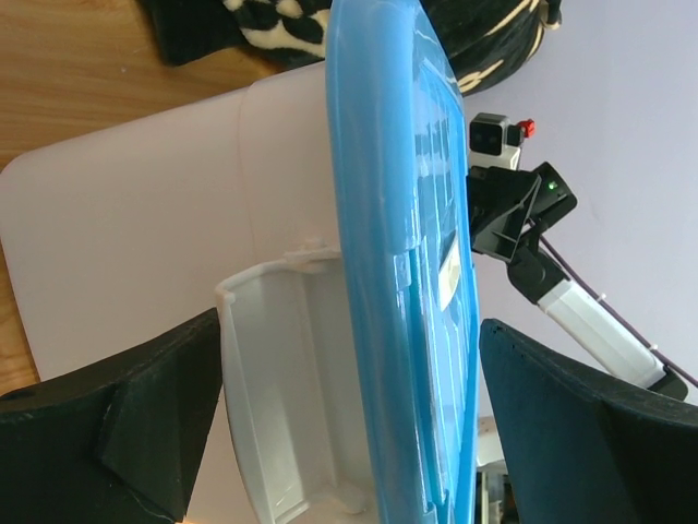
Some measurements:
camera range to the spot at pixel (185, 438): 11.0 cm
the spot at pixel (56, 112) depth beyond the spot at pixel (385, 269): 10.8 cm
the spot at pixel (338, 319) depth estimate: 12.5 cm
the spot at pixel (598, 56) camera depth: 73.4 cm
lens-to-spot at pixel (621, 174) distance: 76.8 cm
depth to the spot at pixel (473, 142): 50.2 cm
